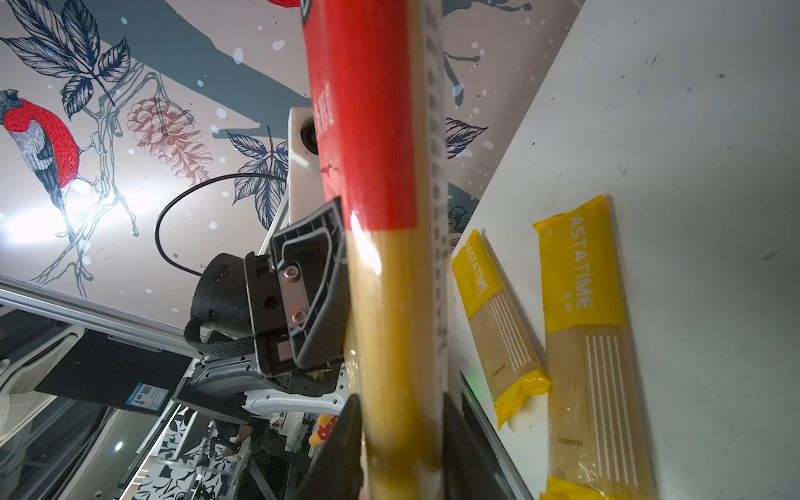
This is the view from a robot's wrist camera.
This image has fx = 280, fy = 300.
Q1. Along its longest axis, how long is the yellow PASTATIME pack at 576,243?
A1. 5.3 in

